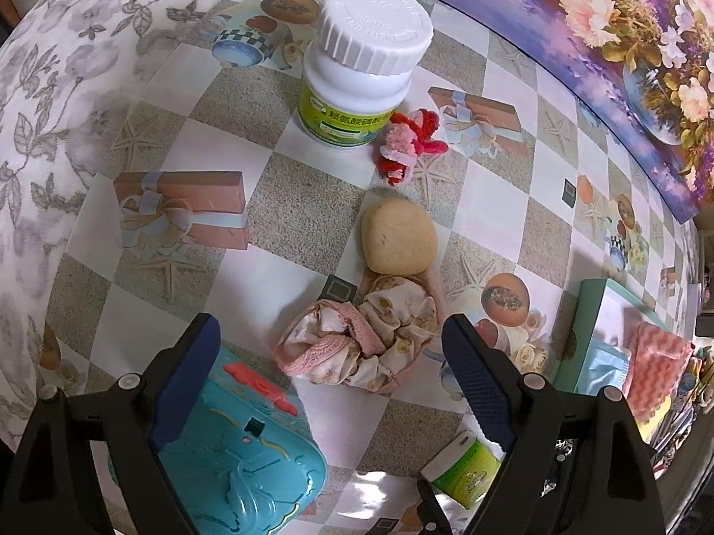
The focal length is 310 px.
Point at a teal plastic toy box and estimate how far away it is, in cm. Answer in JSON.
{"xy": [239, 459], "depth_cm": 8.7}
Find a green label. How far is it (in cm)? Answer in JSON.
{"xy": [340, 119], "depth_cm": 15.5}
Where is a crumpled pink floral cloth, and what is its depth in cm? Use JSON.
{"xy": [365, 332], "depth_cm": 16.5}
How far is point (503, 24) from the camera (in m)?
0.235
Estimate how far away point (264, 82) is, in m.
0.201
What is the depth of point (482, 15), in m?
0.237
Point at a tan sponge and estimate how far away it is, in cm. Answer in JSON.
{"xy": [399, 237], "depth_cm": 18.2}
